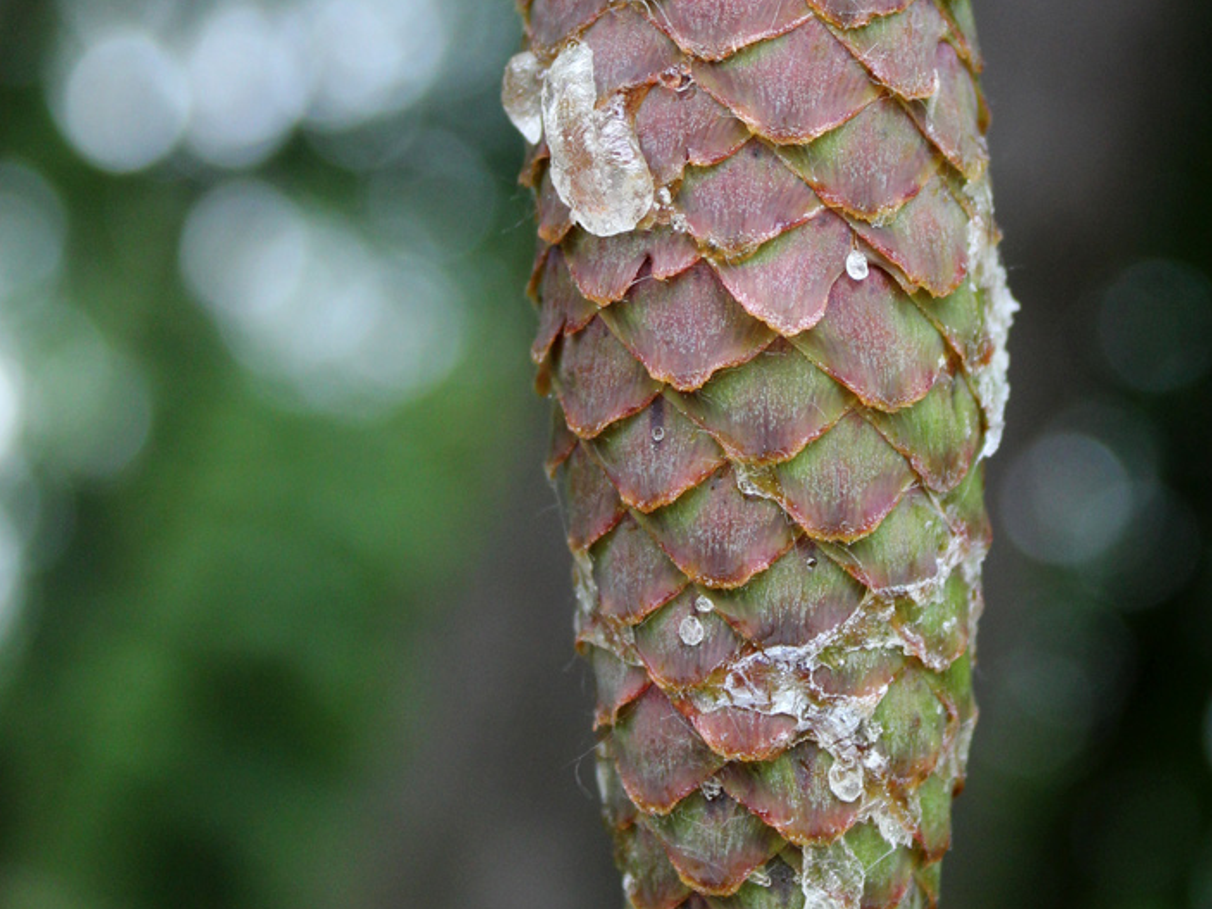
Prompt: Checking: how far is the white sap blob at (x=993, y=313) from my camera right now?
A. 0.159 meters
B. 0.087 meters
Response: A. 0.159 meters

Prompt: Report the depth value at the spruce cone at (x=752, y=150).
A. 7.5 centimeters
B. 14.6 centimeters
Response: B. 14.6 centimeters

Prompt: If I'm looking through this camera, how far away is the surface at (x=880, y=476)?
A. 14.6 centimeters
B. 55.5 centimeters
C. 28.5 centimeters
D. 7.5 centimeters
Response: A. 14.6 centimeters

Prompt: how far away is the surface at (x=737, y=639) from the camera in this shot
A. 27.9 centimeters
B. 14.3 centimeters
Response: B. 14.3 centimeters

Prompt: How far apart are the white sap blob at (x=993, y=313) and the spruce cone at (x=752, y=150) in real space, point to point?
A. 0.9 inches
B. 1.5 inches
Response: A. 0.9 inches

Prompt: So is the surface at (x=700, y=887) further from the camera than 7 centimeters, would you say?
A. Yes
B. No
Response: A. Yes

